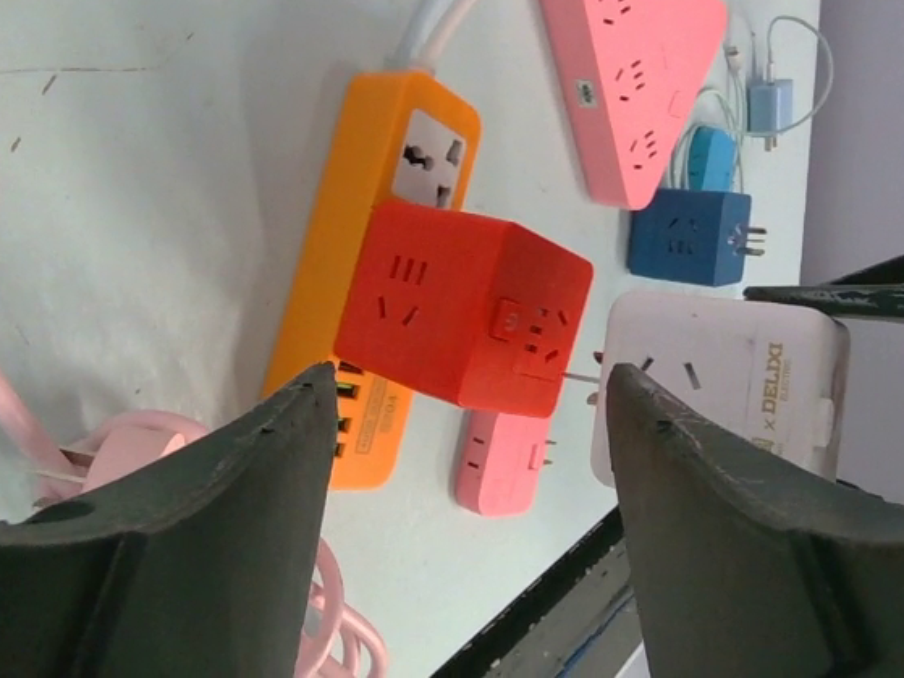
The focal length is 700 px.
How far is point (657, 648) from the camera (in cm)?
9.8
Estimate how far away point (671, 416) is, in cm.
10.9
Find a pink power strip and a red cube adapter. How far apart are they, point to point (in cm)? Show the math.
Pink power strip: pixel (500, 463), depth ≈ 36.2 cm
Red cube adapter: pixel (466, 298), depth ≈ 21.3 cm
Difference across the image ≈ 8.9 cm
Depth difference = 36.2 - 21.3 = 14.9 cm
Distance = sqrt(difference across the image^2 + depth difference^2) = sqrt(8.9^2 + 14.9^2) = 17.4 cm
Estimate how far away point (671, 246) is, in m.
0.448
